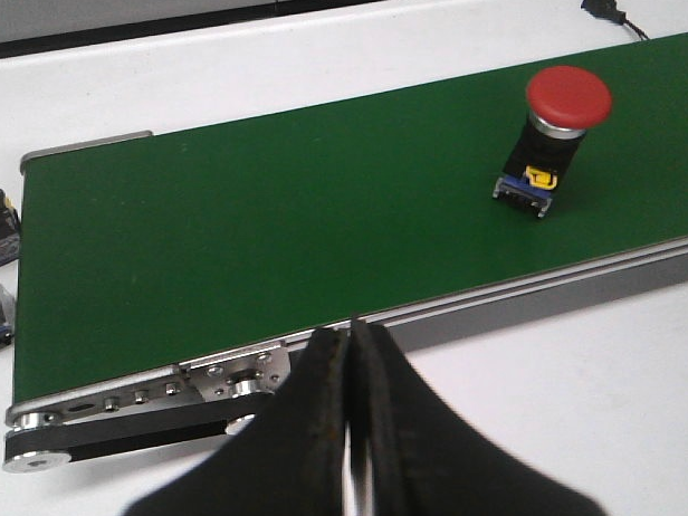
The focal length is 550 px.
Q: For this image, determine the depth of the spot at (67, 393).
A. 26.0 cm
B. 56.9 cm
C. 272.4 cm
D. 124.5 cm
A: A. 26.0 cm
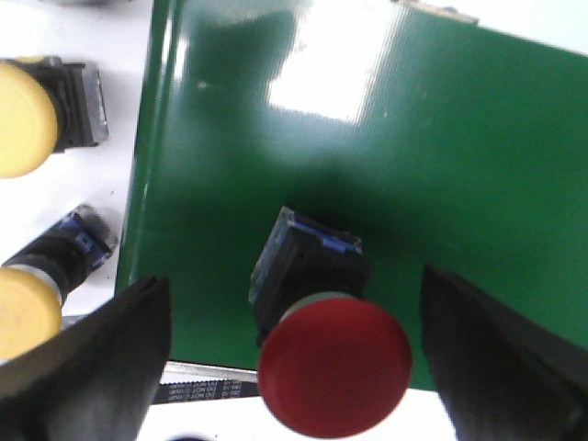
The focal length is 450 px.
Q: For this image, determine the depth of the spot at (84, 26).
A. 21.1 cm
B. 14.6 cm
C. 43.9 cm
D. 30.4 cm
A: A. 21.1 cm
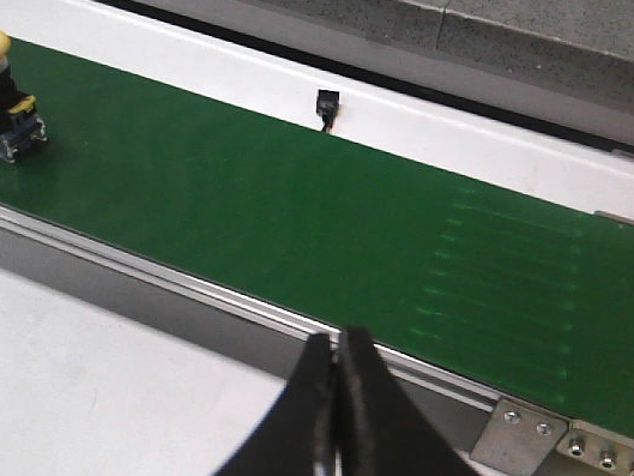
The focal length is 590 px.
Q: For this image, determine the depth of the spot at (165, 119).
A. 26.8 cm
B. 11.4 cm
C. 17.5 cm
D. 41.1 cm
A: D. 41.1 cm
